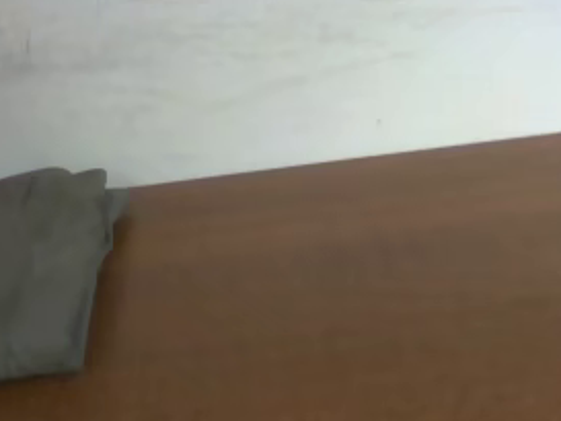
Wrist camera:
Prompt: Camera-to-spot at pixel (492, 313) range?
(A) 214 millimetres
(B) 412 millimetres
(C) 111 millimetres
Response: B

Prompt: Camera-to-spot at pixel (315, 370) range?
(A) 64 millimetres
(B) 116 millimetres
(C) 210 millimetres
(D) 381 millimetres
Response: D

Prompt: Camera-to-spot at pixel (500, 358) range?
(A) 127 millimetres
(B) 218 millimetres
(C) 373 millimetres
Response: C

